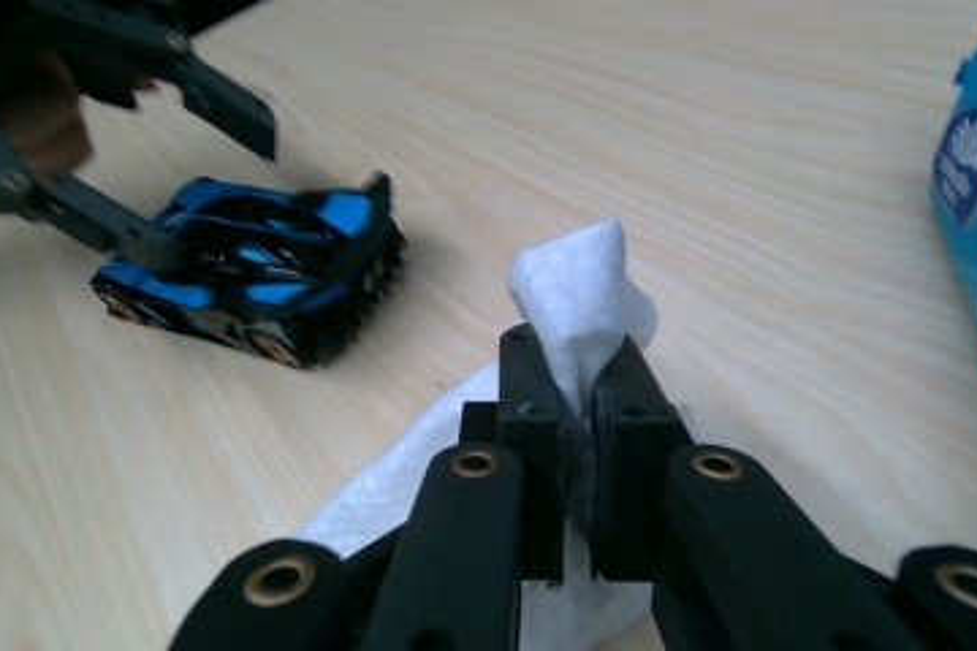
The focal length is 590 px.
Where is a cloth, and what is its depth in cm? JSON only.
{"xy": [584, 305], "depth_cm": 9.4}
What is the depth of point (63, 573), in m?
0.174
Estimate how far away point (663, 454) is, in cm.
7.4
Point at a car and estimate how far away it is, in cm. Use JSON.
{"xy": [291, 253], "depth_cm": 20.3}
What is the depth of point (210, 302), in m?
0.203
